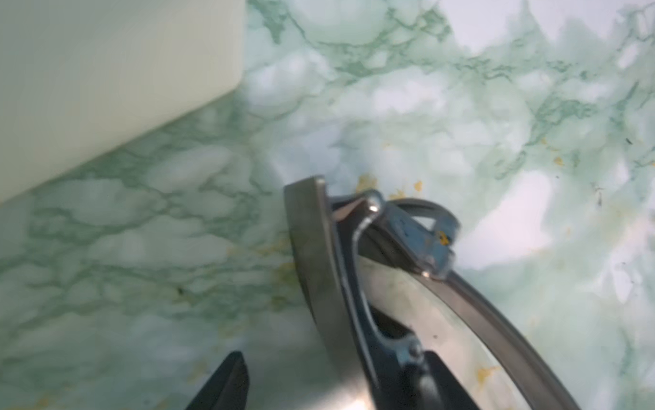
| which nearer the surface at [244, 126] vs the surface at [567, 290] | the surface at [244, 126] |
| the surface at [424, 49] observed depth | 11.6 centimeters |
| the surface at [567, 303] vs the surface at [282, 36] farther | the surface at [567, 303] |
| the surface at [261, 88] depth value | 9.9 centimeters |
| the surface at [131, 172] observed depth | 8.9 centimeters |
